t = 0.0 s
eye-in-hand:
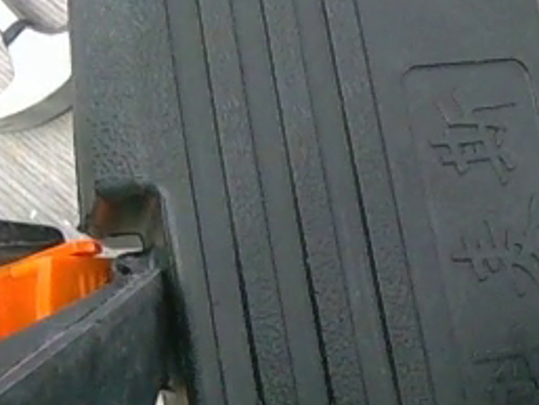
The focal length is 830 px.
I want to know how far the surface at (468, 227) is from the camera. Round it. The distance from the camera to the surface at (468, 227) is 16 cm.
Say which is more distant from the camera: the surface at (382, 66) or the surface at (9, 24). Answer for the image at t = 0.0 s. Checking the surface at (382, 66) against the surface at (9, 24), the farther from the camera turns out to be the surface at (9, 24).
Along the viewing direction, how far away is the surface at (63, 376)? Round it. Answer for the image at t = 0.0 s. The scene depth at the surface at (63, 376) is 11 cm.
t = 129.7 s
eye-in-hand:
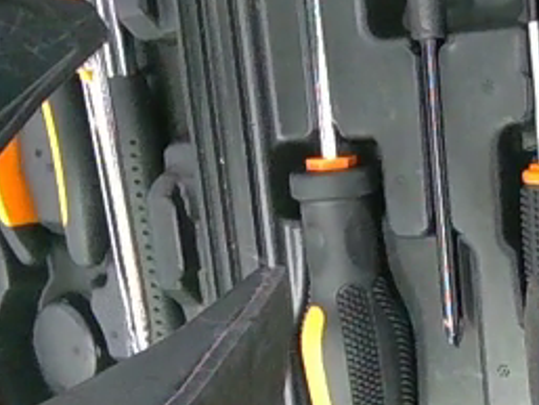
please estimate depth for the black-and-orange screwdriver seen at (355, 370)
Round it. The estimated depth of the black-and-orange screwdriver seen at (355, 370) from the camera is 23 cm.
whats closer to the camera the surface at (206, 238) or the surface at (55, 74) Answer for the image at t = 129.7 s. Between the surface at (206, 238) and the surface at (55, 74), the one closer to the camera is the surface at (55, 74).
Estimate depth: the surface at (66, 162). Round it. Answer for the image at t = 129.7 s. The depth of the surface at (66, 162) is 30 cm.
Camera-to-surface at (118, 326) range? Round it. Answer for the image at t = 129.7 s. The camera sees the surface at (118, 326) at a depth of 31 cm.
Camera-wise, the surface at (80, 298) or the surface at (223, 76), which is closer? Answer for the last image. In the depth comparison of the surface at (80, 298) and the surface at (223, 76), the closer one is the surface at (223, 76).
